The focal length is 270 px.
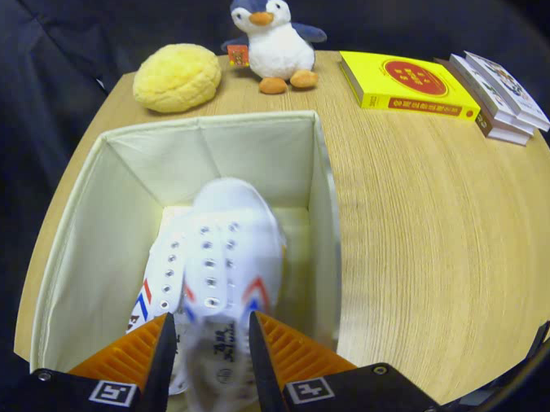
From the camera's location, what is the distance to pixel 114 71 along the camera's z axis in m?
0.717

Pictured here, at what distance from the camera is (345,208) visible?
330mm

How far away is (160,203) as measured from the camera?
0.289 meters

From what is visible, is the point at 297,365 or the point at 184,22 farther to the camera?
the point at 184,22

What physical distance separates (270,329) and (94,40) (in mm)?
1013

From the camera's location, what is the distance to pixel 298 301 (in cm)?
26.1

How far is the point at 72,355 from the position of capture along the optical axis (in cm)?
13.3

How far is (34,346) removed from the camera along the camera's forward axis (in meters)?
0.103

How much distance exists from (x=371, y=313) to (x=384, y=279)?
0.046 meters

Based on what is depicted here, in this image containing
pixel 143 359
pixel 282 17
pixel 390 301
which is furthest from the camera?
pixel 282 17

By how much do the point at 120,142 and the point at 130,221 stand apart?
0.296 ft

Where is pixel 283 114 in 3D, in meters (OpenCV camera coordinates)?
(0.009, -0.075, 0.184)

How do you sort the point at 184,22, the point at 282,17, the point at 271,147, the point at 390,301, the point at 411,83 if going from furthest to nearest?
1. the point at 184,22
2. the point at 411,83
3. the point at 282,17
4. the point at 390,301
5. the point at 271,147

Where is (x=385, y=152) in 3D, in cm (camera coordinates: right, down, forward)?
(16.8, -8.9, 37.1)

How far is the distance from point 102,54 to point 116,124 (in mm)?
505

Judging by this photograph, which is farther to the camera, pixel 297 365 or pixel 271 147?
pixel 271 147

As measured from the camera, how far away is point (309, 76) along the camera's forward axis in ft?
1.360

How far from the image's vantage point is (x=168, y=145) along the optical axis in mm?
205

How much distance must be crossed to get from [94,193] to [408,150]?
413 millimetres

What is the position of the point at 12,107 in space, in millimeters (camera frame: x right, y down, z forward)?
(-808, -388, 487)

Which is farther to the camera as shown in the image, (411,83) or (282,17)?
(411,83)

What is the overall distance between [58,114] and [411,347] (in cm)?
112.1

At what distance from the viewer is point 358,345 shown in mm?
245
